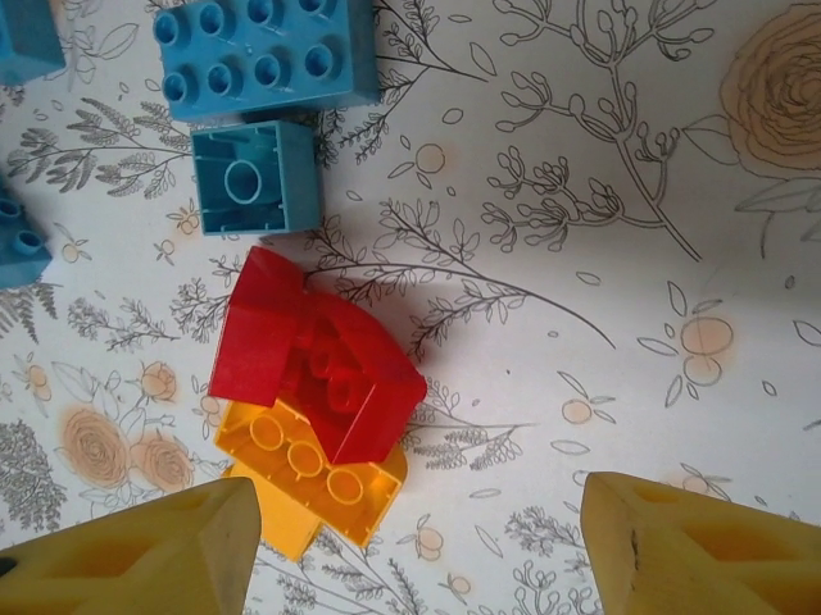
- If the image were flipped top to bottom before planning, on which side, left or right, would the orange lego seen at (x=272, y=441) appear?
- Left
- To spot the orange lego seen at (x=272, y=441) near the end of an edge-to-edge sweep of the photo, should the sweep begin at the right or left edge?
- Right
